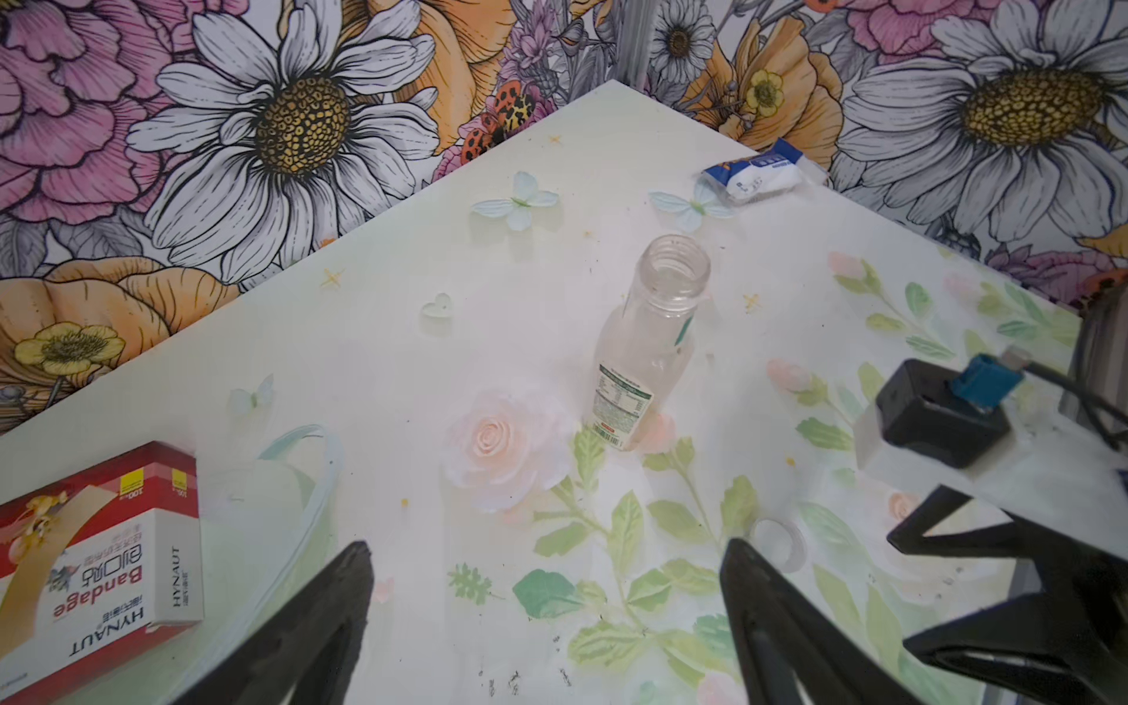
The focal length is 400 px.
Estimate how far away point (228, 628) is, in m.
0.29
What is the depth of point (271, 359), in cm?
41.1
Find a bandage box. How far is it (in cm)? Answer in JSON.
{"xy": [104, 568], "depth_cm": 27.3}
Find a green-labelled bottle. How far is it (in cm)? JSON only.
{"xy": [647, 342], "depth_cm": 24.7}
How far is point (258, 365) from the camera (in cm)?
40.8
